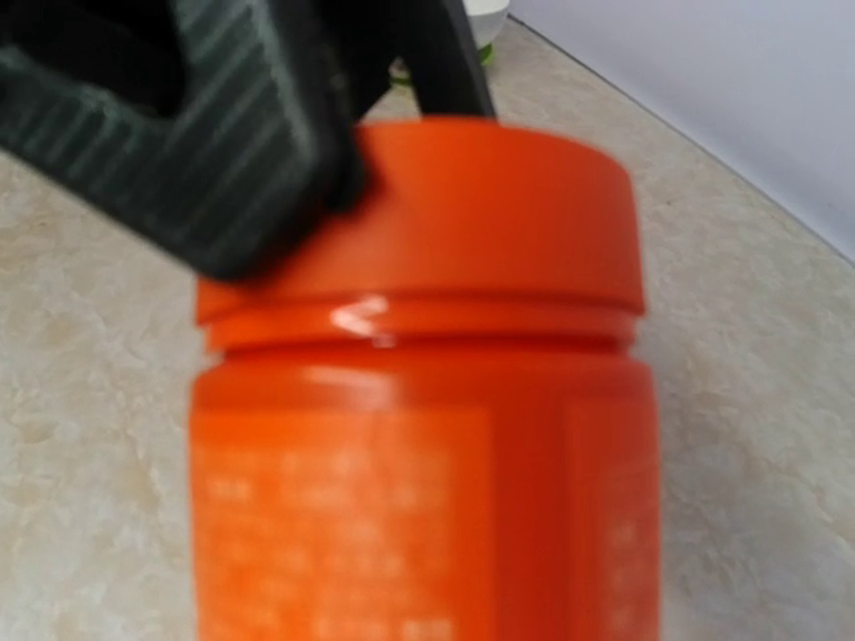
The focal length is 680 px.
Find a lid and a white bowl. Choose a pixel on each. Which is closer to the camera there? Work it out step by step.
Lid: at (476, 207), depth ≈ 6.0 cm
White bowl: at (485, 27), depth ≈ 58.9 cm
Comparison: 6.0 < 58.9
Closer: lid
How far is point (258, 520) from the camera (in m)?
0.060
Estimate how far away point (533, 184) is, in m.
0.063
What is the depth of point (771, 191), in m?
0.565
